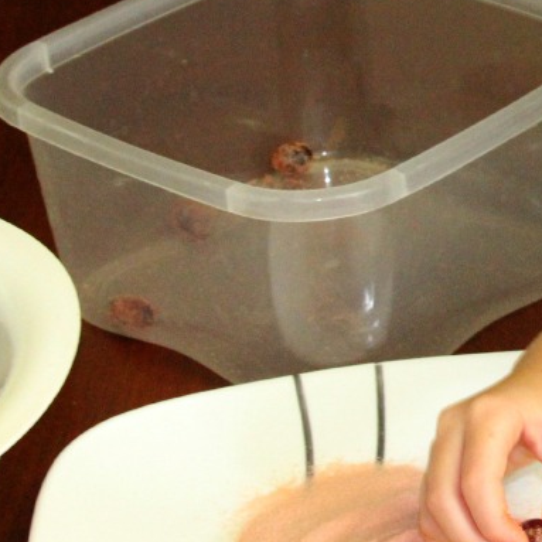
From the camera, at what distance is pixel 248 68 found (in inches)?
39.9

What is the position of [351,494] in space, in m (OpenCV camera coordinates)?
(0.04, 0.12, 0.68)

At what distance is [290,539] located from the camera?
2.14 ft

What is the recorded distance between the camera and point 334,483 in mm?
687

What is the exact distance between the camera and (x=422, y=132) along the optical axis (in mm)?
991

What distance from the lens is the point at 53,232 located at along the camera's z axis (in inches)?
34.0

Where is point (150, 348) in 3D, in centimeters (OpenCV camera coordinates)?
(-7, 5, 81)

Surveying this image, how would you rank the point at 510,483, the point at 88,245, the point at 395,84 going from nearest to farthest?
the point at 510,483 → the point at 88,245 → the point at 395,84

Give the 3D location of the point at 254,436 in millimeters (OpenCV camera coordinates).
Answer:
(-9, 89, 707)

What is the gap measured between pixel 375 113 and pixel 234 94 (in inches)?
4.4

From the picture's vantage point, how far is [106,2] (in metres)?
1.16

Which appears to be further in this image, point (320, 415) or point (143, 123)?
point (143, 123)

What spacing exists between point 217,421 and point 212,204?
12 centimetres

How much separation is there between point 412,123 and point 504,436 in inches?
17.5

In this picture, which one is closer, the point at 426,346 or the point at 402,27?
the point at 426,346

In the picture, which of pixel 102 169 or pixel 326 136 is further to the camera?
pixel 326 136

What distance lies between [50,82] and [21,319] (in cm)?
34

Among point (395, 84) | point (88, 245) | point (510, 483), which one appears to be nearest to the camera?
point (510, 483)

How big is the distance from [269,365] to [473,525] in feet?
0.75

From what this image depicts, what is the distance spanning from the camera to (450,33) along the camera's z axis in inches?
37.1

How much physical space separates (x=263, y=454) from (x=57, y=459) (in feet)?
0.36

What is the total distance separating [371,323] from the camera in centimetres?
77

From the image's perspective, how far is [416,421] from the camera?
2.33 ft
